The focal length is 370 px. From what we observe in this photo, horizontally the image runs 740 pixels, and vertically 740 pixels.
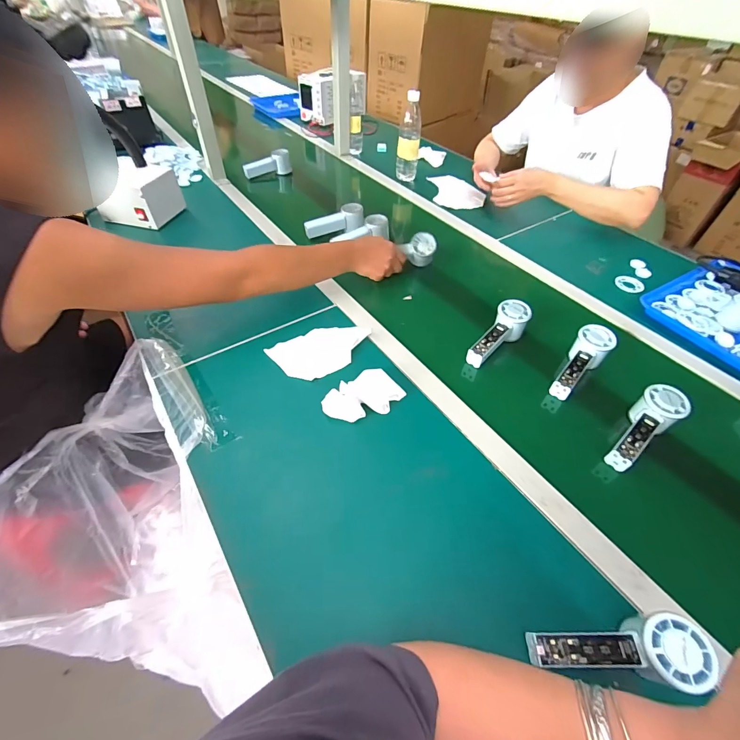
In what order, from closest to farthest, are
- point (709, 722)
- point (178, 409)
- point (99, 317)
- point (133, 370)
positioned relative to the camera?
1. point (709, 722)
2. point (178, 409)
3. point (133, 370)
4. point (99, 317)

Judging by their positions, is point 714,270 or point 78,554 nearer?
point 78,554

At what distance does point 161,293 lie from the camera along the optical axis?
591 millimetres

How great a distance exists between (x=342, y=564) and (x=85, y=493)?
1.732 ft

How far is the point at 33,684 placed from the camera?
102.3 centimetres

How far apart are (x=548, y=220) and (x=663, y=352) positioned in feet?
1.667

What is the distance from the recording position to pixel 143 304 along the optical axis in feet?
1.950

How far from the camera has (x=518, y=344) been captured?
28.24 inches

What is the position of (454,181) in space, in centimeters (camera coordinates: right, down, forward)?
(26.2, -58.7, 114.3)

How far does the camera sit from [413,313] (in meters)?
0.747

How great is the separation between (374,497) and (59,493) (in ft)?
1.775

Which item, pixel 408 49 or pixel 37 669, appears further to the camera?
pixel 408 49

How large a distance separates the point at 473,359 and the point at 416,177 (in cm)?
77.7

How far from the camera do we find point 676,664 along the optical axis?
328 millimetres

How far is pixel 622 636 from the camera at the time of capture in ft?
1.175

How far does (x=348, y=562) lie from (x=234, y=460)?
0.665ft

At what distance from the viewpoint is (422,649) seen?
301 mm

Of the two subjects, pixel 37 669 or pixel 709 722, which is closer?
pixel 709 722

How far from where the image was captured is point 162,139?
1285 millimetres

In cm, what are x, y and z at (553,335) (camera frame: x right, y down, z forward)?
(35.8, -6.8, 71.5)

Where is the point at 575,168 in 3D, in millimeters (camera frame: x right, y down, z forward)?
(597, -585, 1063)

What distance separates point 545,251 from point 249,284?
80.6 cm

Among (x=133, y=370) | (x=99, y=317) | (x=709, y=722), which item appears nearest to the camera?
(x=709, y=722)
